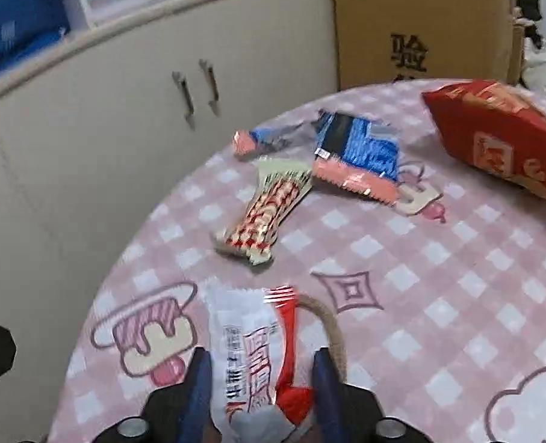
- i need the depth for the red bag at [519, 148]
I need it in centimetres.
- About 17.0 cm.
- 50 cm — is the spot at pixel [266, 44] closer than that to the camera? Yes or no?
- No.
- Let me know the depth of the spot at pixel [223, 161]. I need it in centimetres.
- About 24.5 cm.
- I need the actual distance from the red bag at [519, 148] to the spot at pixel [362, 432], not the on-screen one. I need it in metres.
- About 0.175 m.
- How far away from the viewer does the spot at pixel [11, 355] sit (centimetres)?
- About 10.1 cm.
